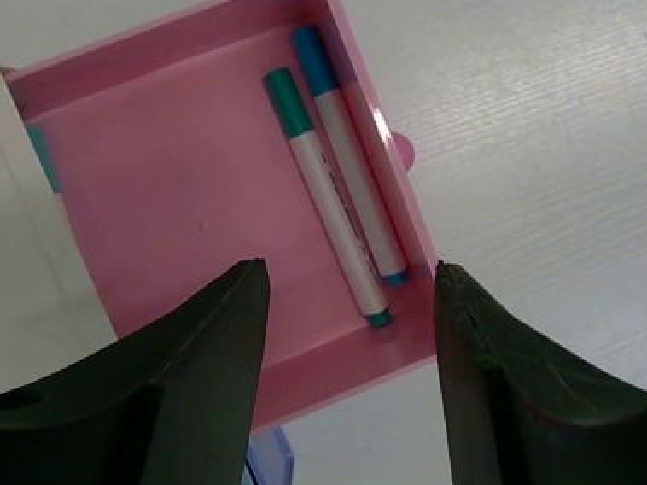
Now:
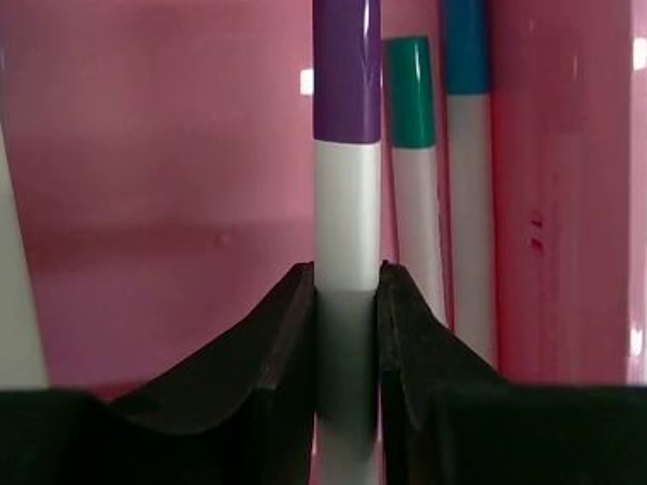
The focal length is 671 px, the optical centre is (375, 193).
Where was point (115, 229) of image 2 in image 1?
[139, 235]
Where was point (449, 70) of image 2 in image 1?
[310, 82]
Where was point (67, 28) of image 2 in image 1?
[82, 127]
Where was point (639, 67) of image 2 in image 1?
[352, 45]
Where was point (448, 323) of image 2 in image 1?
[361, 240]
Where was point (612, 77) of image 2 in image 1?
[347, 55]
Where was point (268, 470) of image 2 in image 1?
on the gripper
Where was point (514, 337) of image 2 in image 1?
[399, 234]
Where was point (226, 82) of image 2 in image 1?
[178, 131]
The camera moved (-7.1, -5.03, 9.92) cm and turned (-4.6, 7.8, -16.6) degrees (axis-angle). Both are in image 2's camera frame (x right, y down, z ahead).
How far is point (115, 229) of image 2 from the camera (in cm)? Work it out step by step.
In image 1: (139, 235)
Lens distortion: small
With the camera's turn undone = (139, 235) rotated by (4.6, -7.8, 16.6) degrees = (37, 95)
Parallax in y = 95 - 229 = -134 px
Pixels from centre = 95 - 193 = -98 px
Depth = (focal length * move down - pixels from centre * move ahead) / parallax = (671 * (-5.03) - (-98) * 9.92) / (-134) = (-3375.13 - (-972.16)) / (-134) = -2402.97 / (-134) = 17.9 cm
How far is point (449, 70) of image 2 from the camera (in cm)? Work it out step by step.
In image 1: (310, 82)
Lens distortion: small
With the camera's turn undone = (310, 82) rotated by (4.6, -7.8, 16.6) degrees = (259, -4)
Parallax in x = 259 - 449 = -190 px
Pixels from centre = 259 - 375 = -116 px
Depth = (focal length * move right - pixels from centre * move ahead) / parallax = (671 * (-7.1) - (-116) * 9.92) / (-190) = (-4764.1 - (-1150.72)) / (-190) = -3613.38 / (-190) = 19.0 cm
